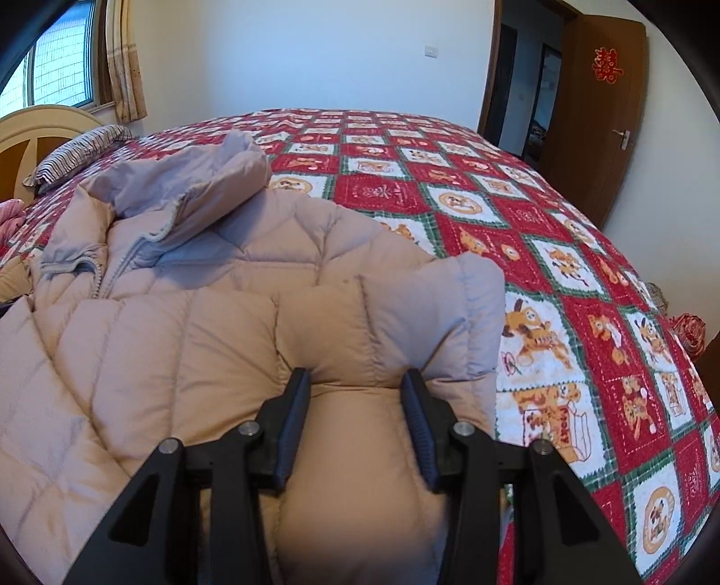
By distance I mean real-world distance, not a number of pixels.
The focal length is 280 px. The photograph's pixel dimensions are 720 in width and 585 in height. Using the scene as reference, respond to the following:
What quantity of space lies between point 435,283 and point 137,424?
0.13 m

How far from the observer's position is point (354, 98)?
140.3 cm

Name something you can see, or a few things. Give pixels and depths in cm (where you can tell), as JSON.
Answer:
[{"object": "folded sleeve", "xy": [432, 311], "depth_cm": 10.1}, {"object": "zipper", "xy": [97, 281]}]

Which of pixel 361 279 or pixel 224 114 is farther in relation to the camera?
pixel 224 114

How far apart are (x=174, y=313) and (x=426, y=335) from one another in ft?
0.36

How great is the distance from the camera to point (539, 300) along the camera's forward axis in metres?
0.17

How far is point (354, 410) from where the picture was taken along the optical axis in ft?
0.30

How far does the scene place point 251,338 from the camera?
4.14 inches

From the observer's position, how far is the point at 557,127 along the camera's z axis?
1.42 m

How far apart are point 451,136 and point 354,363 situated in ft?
2.30

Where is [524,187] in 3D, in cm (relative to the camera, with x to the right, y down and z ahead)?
(27.3, -19.0, 34.8)

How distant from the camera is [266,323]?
0.359 ft

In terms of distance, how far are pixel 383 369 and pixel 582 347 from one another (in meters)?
0.15

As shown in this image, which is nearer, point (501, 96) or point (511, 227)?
point (511, 227)

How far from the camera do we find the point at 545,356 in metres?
0.14

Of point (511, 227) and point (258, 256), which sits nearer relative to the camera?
point (258, 256)

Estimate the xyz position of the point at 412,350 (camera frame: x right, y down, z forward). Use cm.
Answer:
(2.2, 1.6, 9.9)

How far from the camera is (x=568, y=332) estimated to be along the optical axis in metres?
0.15
